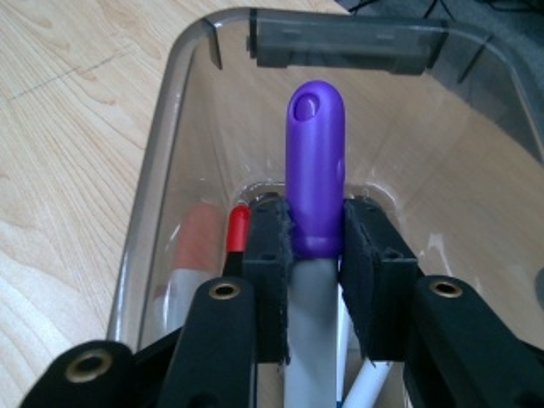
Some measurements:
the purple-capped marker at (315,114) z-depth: 11.1 cm
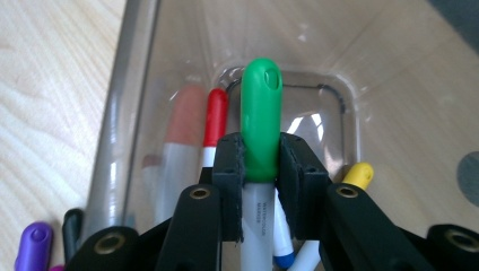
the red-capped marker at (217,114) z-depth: 18.3 cm
